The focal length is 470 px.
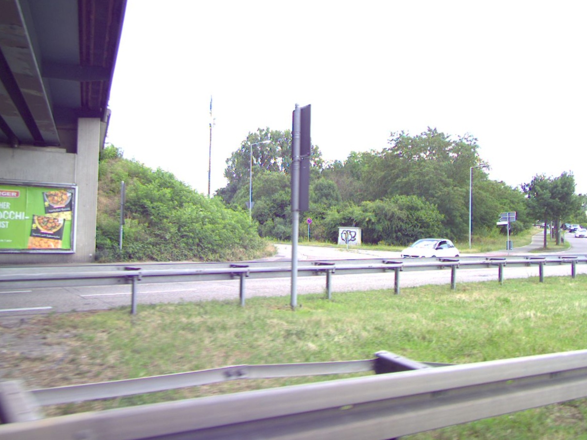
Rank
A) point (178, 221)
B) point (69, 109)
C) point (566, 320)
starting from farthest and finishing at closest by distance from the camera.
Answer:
1. point (178, 221)
2. point (69, 109)
3. point (566, 320)

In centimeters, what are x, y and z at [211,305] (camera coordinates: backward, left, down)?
(-793, 141, 139)

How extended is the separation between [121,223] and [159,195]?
4.07m

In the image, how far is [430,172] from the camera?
195 ft

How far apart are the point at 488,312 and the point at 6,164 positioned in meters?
17.8

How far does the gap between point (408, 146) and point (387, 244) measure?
17722 mm

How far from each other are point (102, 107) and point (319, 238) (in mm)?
40031

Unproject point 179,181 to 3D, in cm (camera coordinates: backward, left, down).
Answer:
(-2839, 699, -225)

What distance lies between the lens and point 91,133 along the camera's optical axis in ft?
64.2

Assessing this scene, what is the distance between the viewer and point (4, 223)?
57.9ft

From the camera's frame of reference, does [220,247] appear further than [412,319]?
Yes

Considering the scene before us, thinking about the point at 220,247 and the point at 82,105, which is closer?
the point at 82,105

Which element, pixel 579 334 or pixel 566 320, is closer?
pixel 579 334

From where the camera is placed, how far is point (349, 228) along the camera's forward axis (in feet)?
180

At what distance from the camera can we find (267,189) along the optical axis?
68370mm

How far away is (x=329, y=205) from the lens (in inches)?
2457

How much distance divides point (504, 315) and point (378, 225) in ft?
150

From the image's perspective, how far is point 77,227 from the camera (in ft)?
63.2

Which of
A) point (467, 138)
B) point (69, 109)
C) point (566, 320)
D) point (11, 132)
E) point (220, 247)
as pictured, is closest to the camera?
point (566, 320)

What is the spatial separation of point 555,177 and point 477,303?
164 feet

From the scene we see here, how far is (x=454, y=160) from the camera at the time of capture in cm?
6192

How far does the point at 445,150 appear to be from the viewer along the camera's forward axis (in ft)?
216

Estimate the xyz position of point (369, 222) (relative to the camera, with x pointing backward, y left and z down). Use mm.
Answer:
(-54427, -8354, 206)
